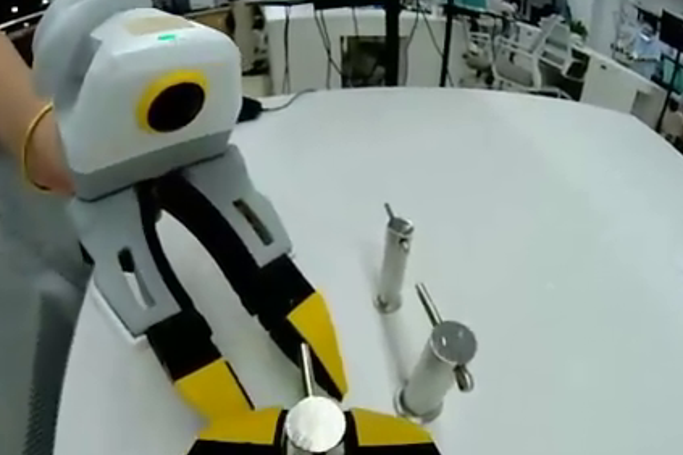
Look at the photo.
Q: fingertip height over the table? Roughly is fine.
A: The drop is 39 mm.
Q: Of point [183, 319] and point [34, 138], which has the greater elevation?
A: It's point [34, 138].
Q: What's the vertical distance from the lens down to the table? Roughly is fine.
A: The camera is at 172 mm.
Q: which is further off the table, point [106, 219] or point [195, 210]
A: Point [106, 219] is higher.
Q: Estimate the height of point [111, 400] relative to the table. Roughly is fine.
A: Its height is 0 mm.
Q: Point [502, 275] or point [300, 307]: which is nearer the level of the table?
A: It's point [502, 275].
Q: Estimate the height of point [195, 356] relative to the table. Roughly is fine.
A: It's 66 mm up.
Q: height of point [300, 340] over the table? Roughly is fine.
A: It's 48 mm up.
